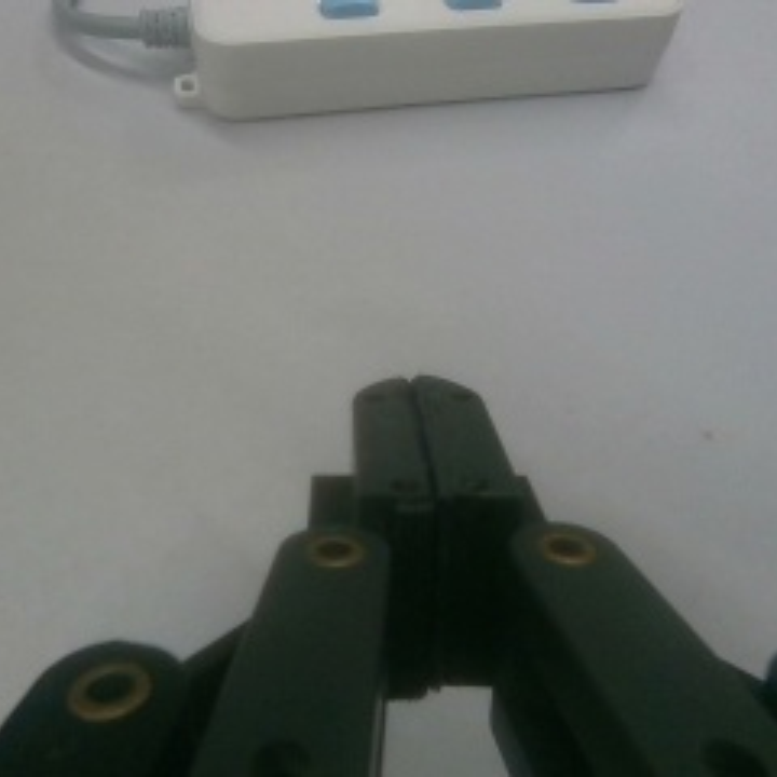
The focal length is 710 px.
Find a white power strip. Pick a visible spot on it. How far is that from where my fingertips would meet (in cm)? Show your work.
Where the fingertips would meet: at (404, 429), depth ~ 11.2 cm
White power strip: at (296, 56), depth ~ 22.2 cm
Ahead = object depth - fingertip depth = 22.2 - 11.2 = 11.0 cm
Right of the fingertips ~ -2.5 cm
Down from the fingertips ~ -11.1 cm
Straight-line distance = sqrt(ahead**2 + right**2 + down**2) = sqrt(11.0**2 + (-2.5)**2 + (-11.1)**2) = 15.8 cm
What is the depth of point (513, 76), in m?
0.244
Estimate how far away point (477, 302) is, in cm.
19.9
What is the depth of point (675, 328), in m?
0.197
